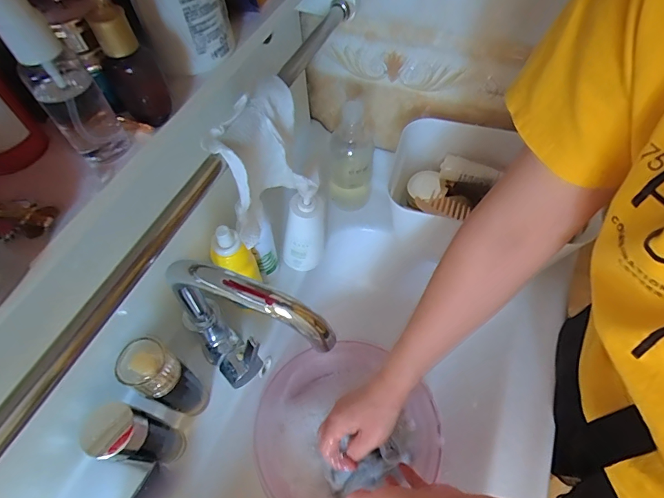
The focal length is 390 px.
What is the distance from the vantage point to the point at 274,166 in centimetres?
44.6

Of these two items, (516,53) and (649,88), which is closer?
(649,88)

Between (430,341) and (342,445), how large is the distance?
0.16 meters

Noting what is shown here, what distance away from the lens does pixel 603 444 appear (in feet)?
1.23

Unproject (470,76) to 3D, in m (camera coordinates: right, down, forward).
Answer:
(0.187, -0.234, 0.534)

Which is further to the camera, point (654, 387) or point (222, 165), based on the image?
point (222, 165)

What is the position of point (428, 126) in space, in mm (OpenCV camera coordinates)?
(137, -175, 561)

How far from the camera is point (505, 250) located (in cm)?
36.1

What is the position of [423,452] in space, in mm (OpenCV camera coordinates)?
(119, 265, 513)

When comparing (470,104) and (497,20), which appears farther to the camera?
(470,104)

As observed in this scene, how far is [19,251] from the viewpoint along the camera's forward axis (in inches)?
7.78

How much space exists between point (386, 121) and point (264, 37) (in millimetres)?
376

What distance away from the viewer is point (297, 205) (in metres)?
0.49

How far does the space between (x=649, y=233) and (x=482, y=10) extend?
0.37 meters

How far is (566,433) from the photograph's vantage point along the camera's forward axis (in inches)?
17.31

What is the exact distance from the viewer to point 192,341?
0.51m

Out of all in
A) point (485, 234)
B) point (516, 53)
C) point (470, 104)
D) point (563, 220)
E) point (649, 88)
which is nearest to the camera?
point (649, 88)

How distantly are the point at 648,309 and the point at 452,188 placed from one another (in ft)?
1.30

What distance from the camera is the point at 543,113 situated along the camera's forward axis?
0.27 meters

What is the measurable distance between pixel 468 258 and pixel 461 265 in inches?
0.40

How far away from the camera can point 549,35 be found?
0.870 ft

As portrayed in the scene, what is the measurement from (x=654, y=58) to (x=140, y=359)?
422mm

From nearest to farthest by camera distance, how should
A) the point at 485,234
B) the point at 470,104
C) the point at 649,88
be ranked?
the point at 649,88
the point at 485,234
the point at 470,104
